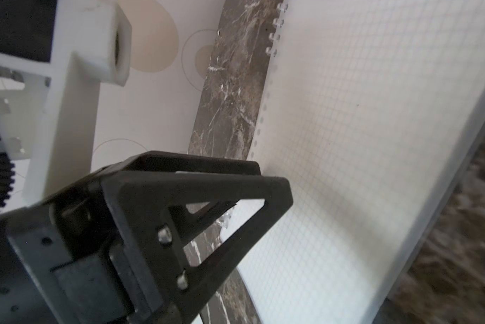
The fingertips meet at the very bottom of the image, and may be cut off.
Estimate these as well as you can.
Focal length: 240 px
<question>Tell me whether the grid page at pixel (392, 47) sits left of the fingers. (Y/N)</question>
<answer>N.</answer>
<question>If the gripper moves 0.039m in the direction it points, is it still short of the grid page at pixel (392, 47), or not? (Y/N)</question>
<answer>Y.</answer>
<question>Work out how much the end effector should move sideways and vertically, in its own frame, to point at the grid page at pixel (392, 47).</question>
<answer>0.053m to the right / 0.089m up.</answer>
